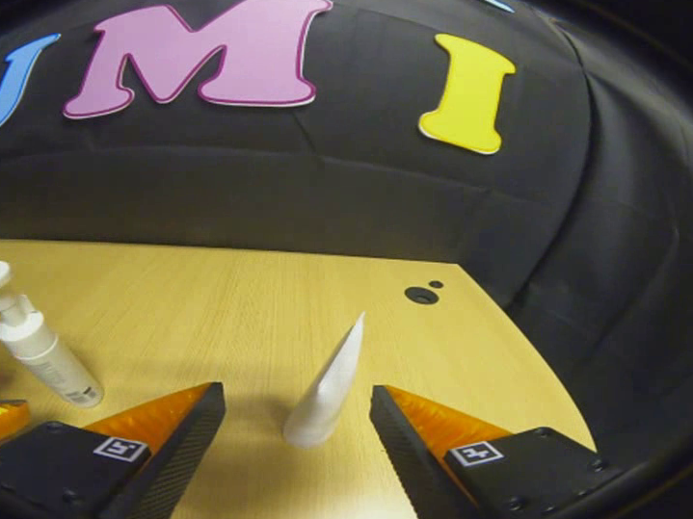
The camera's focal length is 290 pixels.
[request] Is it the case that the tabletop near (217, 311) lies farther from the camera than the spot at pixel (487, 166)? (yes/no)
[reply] No
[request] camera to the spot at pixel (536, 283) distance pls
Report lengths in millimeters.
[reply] Roughly 674 millimeters.
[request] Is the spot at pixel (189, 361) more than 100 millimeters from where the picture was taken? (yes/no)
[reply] Yes
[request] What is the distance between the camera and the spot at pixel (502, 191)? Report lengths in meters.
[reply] Estimated at 0.523 meters.
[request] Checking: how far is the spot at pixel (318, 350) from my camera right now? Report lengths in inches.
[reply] About 12.2 inches from the camera.
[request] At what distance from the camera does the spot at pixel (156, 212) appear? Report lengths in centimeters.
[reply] 43.1 centimeters from the camera.
